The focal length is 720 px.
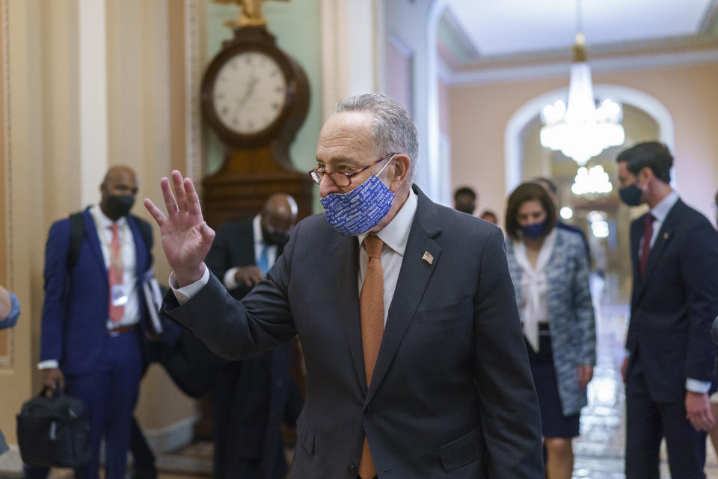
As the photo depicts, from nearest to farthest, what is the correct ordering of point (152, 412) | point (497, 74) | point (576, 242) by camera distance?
point (576, 242), point (152, 412), point (497, 74)

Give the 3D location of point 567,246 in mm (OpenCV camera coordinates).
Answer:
(1024, 35, 3535)

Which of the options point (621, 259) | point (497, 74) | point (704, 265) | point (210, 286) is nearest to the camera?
point (210, 286)

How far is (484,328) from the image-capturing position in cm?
171

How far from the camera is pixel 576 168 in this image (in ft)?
76.7

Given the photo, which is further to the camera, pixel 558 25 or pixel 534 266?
pixel 558 25

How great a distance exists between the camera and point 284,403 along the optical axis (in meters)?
4.07

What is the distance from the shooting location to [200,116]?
5254 mm

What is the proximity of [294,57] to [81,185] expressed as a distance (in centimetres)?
174

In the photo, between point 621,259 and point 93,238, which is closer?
point 93,238

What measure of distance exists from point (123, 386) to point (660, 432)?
8.66ft

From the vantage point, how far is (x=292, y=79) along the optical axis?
4.91 meters

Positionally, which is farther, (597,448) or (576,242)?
(597,448)

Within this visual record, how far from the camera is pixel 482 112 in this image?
13.1 m

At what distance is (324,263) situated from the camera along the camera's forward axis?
6.08ft

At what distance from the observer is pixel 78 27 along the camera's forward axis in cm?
436

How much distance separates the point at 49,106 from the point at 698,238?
140 inches

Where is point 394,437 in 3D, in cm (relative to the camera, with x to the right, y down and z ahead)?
(8, 46, 167)

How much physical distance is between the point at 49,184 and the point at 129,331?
1.11m

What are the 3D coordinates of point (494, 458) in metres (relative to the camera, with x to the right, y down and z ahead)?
(0.32, 0.51, 1.69)

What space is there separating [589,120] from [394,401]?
8107mm

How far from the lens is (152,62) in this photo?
4898 mm

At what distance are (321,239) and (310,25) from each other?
357cm
